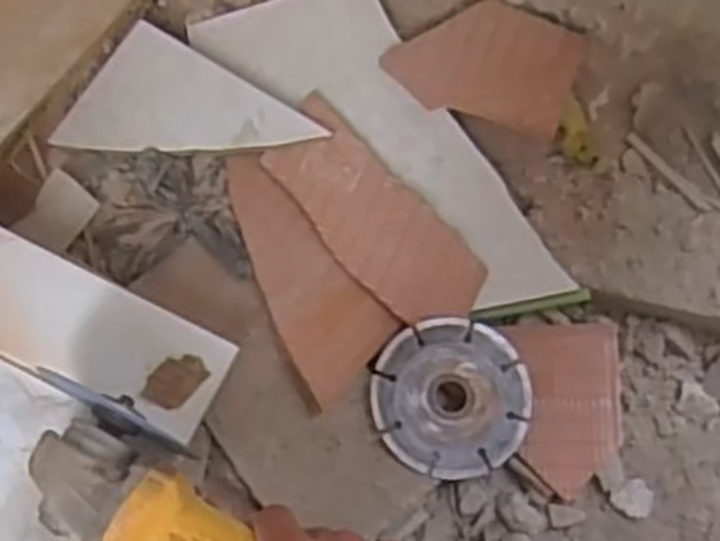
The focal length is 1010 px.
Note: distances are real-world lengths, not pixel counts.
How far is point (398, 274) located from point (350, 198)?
0.063 metres

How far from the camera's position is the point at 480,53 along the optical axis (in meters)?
0.680

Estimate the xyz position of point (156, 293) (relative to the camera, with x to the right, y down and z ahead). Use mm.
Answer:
(-138, 16, 667)

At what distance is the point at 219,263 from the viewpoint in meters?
0.670

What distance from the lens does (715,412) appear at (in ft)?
2.162

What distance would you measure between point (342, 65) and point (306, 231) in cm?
12.1

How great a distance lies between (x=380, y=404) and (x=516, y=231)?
14.3 centimetres

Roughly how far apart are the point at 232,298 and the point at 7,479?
183 mm

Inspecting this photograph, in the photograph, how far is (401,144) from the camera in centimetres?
68.7

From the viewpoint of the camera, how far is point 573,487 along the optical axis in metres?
0.635

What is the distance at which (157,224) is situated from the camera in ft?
2.247

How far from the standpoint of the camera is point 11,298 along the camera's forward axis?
0.604 m

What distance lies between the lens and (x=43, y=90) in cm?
69.4

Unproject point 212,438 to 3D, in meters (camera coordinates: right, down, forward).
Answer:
(-0.096, 0.108, 0.637)

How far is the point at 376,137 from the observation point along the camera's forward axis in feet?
2.270

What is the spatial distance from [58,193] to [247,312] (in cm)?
16.6

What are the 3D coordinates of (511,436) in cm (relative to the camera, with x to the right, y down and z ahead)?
(9.2, 10.3, 62.8)

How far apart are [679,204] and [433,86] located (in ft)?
0.571
